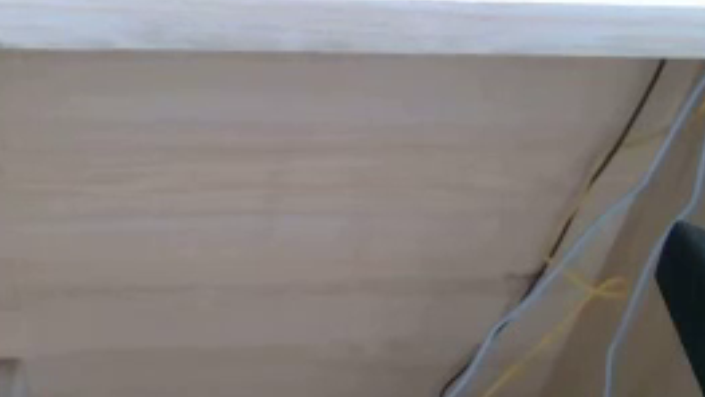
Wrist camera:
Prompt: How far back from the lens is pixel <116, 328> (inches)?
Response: about 40.3 in

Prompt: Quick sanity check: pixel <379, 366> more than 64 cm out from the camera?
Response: yes

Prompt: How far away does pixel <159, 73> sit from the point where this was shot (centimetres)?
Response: about 81.6 cm

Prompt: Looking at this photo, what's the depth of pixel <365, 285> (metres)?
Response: about 1.050 m

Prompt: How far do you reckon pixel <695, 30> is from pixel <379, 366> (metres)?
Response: about 0.907 m

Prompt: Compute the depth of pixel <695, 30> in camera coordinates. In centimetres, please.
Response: about 30.0 cm

